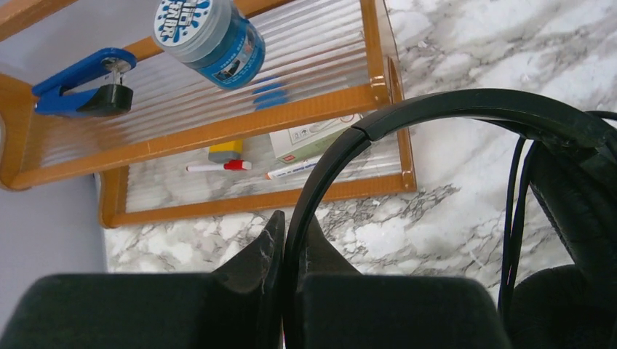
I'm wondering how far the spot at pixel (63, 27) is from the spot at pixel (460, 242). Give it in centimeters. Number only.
52.3
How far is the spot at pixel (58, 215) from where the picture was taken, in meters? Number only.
0.547
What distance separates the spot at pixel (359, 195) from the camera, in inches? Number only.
14.1
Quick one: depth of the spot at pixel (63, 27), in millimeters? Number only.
376
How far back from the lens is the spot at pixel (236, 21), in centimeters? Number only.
24.6
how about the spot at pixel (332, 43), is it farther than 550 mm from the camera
No.
